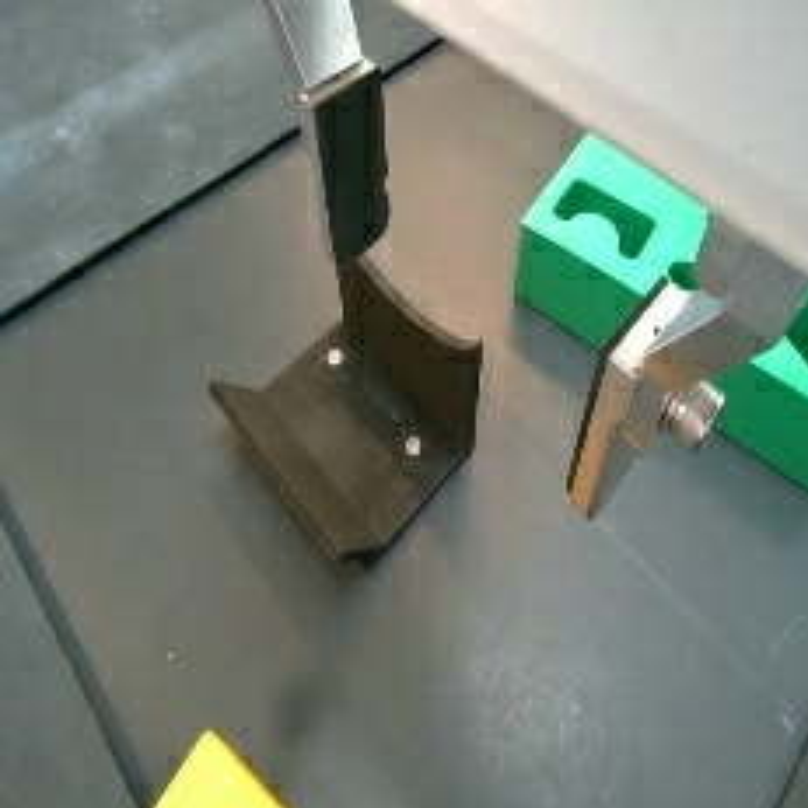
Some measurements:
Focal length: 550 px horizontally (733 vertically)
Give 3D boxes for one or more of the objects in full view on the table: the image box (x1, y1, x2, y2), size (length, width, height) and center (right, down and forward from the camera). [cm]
1. black plastic bracket: [210, 259, 483, 563]; [11.8, 10.6, 6.0]; [-3.5, 0.8, 32.4] cm

